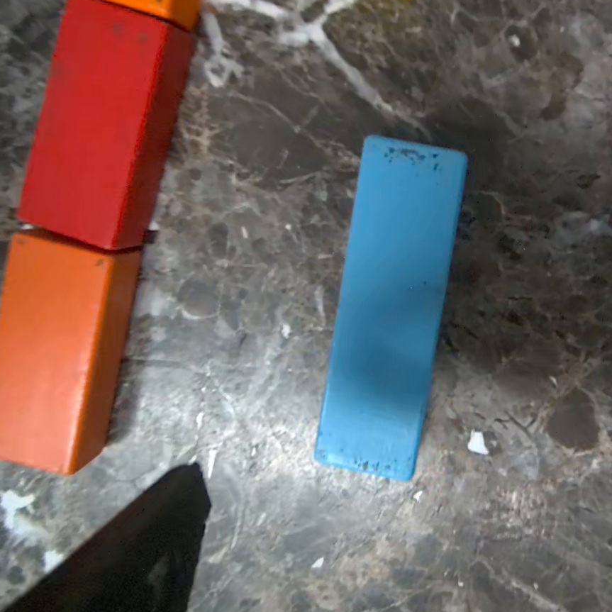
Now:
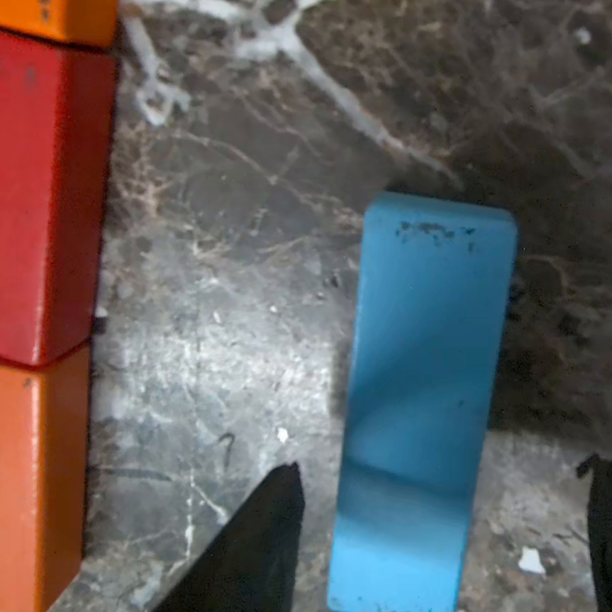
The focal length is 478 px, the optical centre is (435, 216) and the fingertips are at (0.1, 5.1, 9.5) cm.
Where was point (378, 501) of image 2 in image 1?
[359, 362]
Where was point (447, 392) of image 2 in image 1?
[414, 274]
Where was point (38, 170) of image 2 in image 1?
[136, 101]
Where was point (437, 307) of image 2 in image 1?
[411, 209]
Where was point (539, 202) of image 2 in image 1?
[485, 152]
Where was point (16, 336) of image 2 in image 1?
[98, 225]
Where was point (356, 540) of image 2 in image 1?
[342, 394]
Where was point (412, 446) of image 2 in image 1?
[386, 319]
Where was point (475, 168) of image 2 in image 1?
[441, 126]
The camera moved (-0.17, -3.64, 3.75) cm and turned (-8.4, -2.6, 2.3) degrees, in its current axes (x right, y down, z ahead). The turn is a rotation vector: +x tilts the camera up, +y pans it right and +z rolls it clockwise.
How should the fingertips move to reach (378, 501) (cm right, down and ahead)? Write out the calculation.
In image 1: (359, 362)
Lens distortion: small
Without the rotation = (359, 362) rotated by (8.4, 2.6, -2.3) degrees = (388, 290)
Disparity in y = 290 - 501 = -211 px
Pixels from centre = 290 - 216 = 74 px
Depth = (focal length · move down - pixels from centre · move ahead) / disparity = (478 · (-3.64) - 74 · 3.75) / (-211) = (-1739.92 - 277.5) / (-211) = -2017.42 / (-211) = 9.6 cm
Right of the camera ≈ -1.2 cm
Down from the camera ≈ 5.3 cm
From the fingertips = (right, down, depth) - fingertips = (-1.2, 5.3, 9.6) - (0.1, 5.1, 9.5) = (-1.3, 0.2, 0.1) cm
Would closing now pinch that exact spot? yes
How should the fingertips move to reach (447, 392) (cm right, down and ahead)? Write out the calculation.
In image 1: (414, 274)
Lens distortion: small
Without the rotation = (414, 274) rotated by (8.4, 2.6, -2.3) degrees = (437, 204)
Disparity in y = 204 - 392 = -188 px
Pixels from centre = 204 - 216 = -12 px
Depth = (focal length · move down - pixels from centre · move ahead) / disparity = (478 · (-3.64) - (-12) · 3.75) / (-188) = (-1739.92 - (-45)) / (-188) = -1694.92 / (-188) = 9.0 cm
Right of the camera ≈ 0.2 cm
Down from the camera ≈ 3.1 cm
From the fingertips = (right, down, depth) - fingertips = (0.2, 3.1, 9.0) - (0.1, 5.1, 9.5) = (0.1, -2.0, -0.5) cm
Would closing now pinch that exact spot? no
